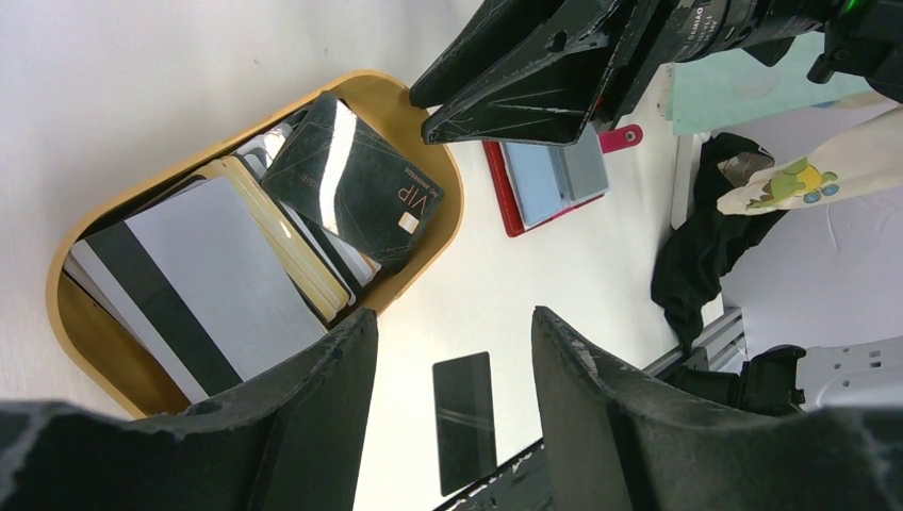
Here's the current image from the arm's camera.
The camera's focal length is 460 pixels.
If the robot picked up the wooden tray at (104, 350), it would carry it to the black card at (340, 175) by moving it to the right in the frame.
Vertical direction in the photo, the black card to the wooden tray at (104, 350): down.
